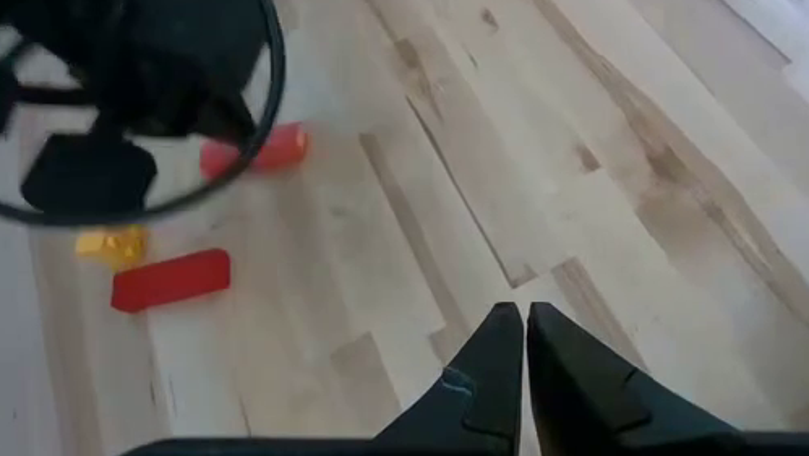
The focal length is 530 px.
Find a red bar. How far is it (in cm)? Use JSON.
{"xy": [172, 281], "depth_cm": 34.1}
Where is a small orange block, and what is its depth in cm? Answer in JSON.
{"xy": [115, 245], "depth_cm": 34.7}
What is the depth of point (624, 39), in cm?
37.2
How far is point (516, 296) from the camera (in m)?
0.314
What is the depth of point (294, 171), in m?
0.374
